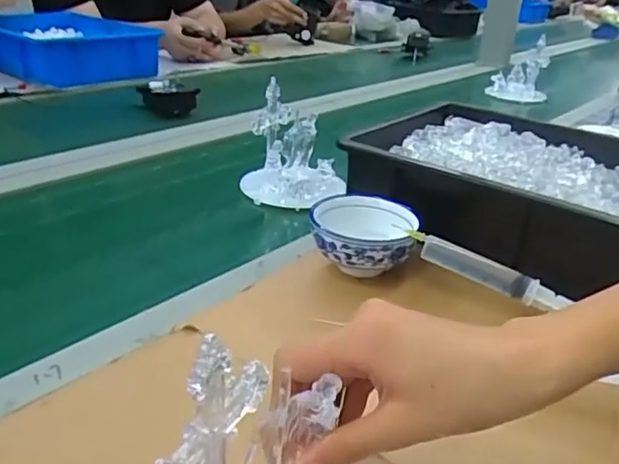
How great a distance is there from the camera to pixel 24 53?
1168 mm

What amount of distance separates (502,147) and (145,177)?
447 mm

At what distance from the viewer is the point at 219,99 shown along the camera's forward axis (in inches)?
57.89

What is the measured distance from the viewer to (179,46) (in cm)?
145.0

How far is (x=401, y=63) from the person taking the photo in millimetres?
1911

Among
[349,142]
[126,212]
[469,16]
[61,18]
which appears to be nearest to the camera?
[349,142]

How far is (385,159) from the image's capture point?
22.30 inches

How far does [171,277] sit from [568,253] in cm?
35.3

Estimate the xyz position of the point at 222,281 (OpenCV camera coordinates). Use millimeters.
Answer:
(-77, 44, 515)

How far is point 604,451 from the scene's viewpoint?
1.160ft

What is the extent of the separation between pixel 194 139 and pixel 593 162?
0.561 m

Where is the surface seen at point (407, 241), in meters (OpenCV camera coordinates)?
(0.083, 0.008, 0.493)

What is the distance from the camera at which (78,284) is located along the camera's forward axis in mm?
521

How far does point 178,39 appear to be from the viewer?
142.9cm

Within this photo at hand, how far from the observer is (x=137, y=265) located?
0.557 m

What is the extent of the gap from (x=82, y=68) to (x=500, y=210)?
40.60 inches

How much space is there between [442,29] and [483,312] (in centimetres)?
201.9

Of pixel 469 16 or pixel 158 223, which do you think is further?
pixel 469 16

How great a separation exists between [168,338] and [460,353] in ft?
0.789

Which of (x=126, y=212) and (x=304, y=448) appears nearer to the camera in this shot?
(x=304, y=448)

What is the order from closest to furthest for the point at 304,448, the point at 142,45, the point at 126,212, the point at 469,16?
the point at 304,448 → the point at 126,212 → the point at 142,45 → the point at 469,16

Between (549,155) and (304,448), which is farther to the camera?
(549,155)

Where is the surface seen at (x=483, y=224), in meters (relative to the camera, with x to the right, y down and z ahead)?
(0.155, -0.006, 0.516)
